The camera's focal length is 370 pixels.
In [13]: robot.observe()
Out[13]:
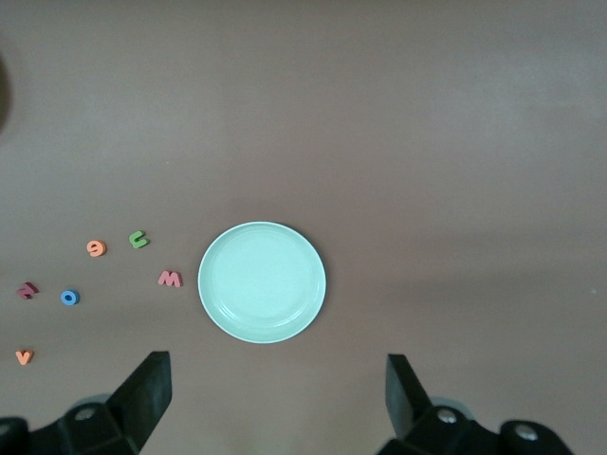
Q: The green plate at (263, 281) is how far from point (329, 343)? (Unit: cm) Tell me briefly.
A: Roughly 15.4 cm.
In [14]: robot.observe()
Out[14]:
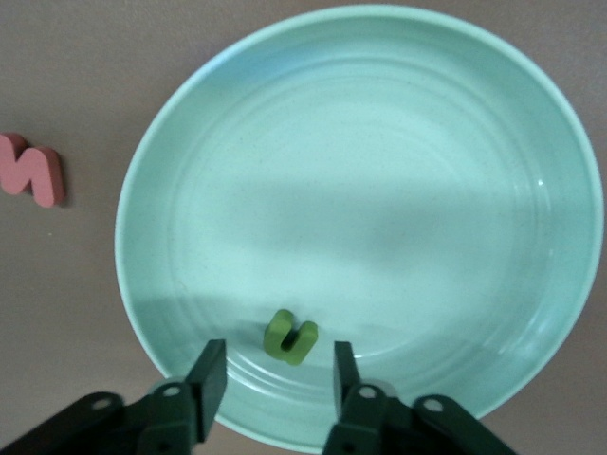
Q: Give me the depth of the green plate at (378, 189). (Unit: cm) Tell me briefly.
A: 15.7 cm from the camera.
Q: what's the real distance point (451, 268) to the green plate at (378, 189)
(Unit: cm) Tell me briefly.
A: Close to 5.2 cm.
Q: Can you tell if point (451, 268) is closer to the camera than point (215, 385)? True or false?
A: False
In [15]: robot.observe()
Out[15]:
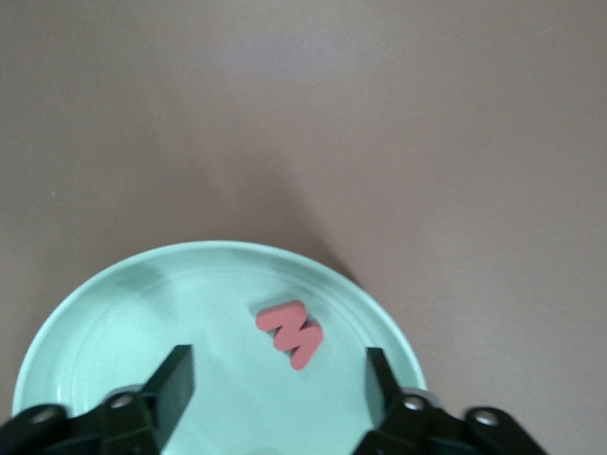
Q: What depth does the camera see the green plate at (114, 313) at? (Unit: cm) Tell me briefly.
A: Depth: 17.5 cm.
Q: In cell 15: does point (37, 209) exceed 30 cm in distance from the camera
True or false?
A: False
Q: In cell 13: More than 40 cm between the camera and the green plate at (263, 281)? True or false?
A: True
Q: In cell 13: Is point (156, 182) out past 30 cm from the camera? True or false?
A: True
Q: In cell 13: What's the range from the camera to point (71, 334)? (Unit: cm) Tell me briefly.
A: That's 61.5 cm.
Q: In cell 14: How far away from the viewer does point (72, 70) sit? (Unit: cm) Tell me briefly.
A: 14.6 cm from the camera.
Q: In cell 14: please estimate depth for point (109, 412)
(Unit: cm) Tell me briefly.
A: Point (109, 412) sits about 10.2 cm away.
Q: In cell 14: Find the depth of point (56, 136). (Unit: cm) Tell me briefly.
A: Point (56, 136) sits about 15.5 cm away.
